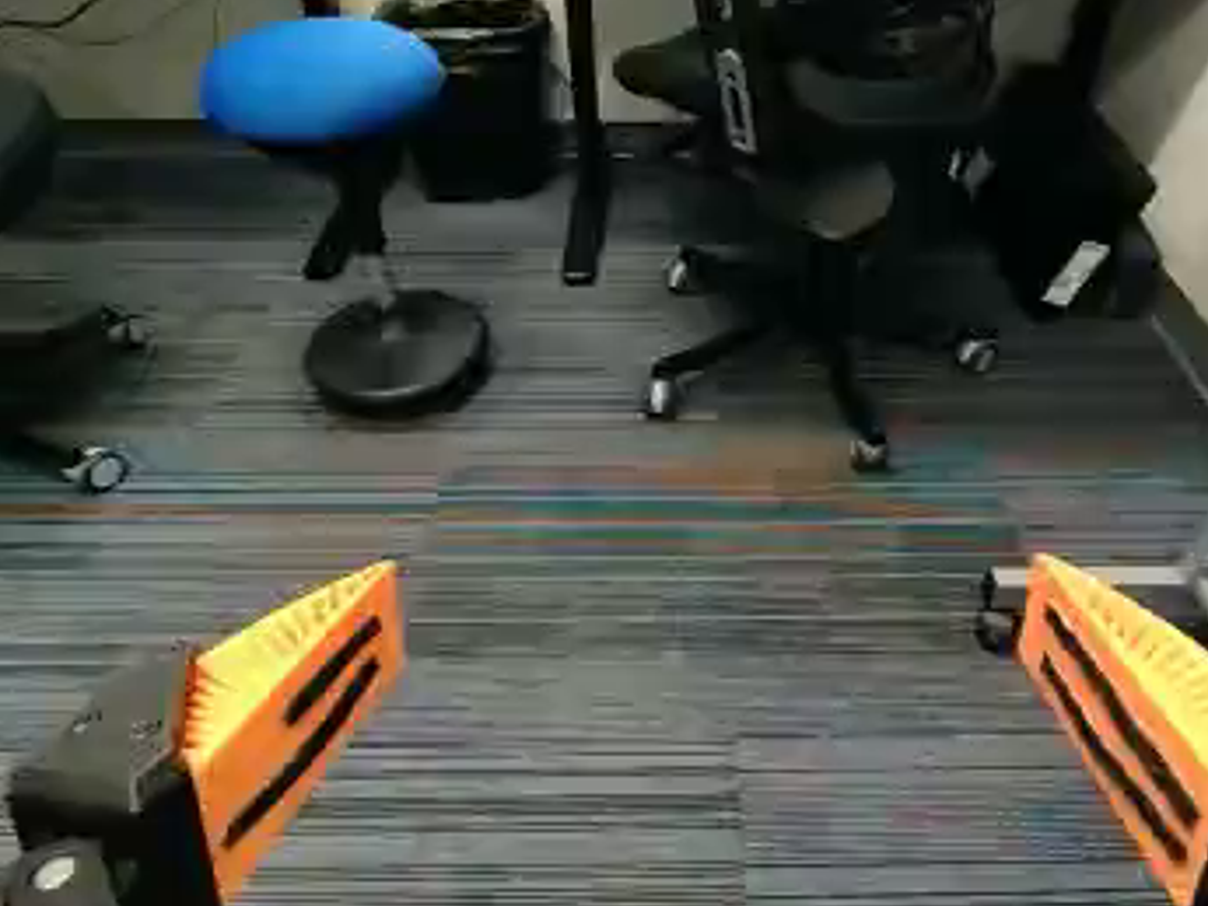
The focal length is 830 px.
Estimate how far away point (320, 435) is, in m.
1.422
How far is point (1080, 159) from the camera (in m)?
1.744
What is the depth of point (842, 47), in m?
1.063
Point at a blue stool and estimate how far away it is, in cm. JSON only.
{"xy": [323, 92], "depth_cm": 105.3}
